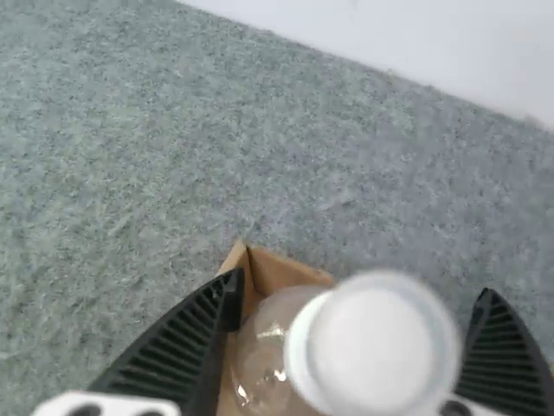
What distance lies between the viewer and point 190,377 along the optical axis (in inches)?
3.29

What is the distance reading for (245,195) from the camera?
25.3cm

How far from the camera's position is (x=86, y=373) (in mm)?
196

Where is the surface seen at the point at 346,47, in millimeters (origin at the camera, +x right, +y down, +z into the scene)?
(53, -136, 331)

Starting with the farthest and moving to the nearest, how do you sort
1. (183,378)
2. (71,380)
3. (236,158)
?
(236,158), (71,380), (183,378)

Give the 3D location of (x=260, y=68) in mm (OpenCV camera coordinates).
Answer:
(-20, -114, 318)

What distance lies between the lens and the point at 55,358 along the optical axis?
0.199m

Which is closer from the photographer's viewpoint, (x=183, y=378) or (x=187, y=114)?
(x=183, y=378)

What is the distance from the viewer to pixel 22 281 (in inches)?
8.54

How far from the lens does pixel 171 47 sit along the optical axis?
32.3 cm

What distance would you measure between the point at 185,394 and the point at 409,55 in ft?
1.018

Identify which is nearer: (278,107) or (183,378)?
(183,378)

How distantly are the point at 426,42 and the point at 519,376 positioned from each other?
0.923 feet

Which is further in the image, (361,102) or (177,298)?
(361,102)

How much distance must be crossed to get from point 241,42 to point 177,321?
0.284 meters

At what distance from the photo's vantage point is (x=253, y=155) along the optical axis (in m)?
0.272

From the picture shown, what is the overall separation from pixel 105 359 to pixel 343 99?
0.239m

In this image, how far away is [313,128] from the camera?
0.291 meters

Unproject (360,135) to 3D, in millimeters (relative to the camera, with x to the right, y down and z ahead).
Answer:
(56, -54, 289)

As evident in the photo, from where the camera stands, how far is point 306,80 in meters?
0.316

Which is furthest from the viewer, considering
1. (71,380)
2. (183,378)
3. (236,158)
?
(236,158)

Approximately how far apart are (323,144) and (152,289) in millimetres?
151

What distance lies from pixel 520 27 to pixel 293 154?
0.177 m
